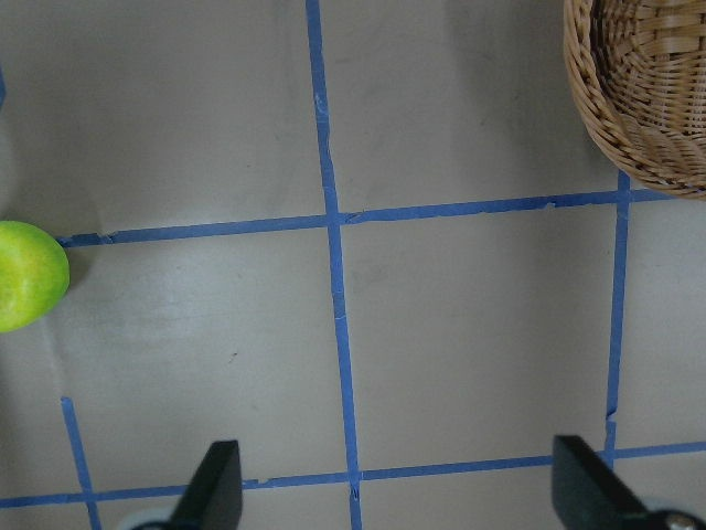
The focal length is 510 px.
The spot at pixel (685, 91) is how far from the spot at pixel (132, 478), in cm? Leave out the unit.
56
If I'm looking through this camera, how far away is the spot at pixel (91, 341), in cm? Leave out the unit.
44
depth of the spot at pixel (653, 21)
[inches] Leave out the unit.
15
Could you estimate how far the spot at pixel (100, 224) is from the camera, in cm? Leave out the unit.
41
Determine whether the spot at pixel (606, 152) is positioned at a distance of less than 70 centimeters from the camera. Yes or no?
yes
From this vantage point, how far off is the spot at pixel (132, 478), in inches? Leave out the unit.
18
